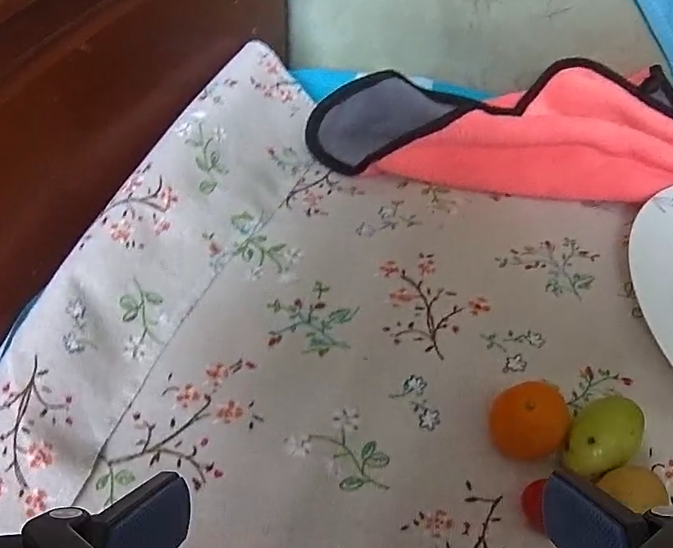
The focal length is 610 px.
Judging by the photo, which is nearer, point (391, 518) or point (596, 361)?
point (391, 518)

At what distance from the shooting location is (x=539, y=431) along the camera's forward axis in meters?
0.208

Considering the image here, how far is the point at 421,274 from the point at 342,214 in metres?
0.060

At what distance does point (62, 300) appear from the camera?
23.4 cm

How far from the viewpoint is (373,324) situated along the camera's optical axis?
0.871 feet

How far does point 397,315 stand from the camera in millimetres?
270

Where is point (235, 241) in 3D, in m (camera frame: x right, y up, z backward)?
(-0.051, 0.017, -0.308)

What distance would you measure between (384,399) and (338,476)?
38 mm

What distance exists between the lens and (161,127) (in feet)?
1.017

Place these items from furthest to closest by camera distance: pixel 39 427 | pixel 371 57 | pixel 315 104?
pixel 371 57 → pixel 315 104 → pixel 39 427

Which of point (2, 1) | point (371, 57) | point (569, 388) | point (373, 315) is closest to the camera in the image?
point (2, 1)

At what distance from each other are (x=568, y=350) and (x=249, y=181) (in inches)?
7.19

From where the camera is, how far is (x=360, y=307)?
27.4 cm

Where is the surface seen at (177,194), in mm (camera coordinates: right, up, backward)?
(-76, 39, -286)

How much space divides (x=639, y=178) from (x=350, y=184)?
0.170 metres

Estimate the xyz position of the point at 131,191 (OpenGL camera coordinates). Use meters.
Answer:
(-0.095, 0.040, -0.274)

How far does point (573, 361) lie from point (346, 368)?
10.0 cm

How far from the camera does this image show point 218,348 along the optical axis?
25.9 cm

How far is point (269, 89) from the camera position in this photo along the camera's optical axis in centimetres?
36.5

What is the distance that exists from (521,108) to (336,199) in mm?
139

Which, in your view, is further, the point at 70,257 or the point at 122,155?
the point at 122,155

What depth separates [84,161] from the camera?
0.844 ft

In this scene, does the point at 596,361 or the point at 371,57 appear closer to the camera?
the point at 596,361
